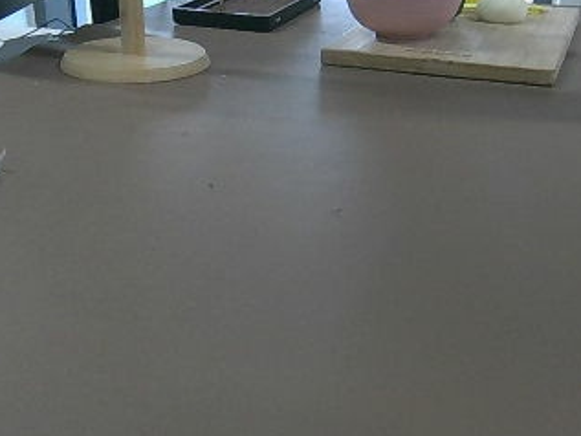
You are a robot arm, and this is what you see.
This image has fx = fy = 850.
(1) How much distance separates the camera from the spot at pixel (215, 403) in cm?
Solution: 36 cm
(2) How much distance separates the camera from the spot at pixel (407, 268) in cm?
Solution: 47 cm
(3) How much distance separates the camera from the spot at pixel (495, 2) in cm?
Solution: 99 cm
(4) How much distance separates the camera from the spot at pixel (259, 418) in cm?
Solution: 35 cm
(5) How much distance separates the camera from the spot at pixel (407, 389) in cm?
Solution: 37 cm
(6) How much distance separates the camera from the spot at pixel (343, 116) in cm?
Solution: 71 cm
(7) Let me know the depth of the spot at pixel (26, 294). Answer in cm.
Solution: 44 cm
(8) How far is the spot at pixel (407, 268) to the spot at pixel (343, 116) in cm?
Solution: 27 cm
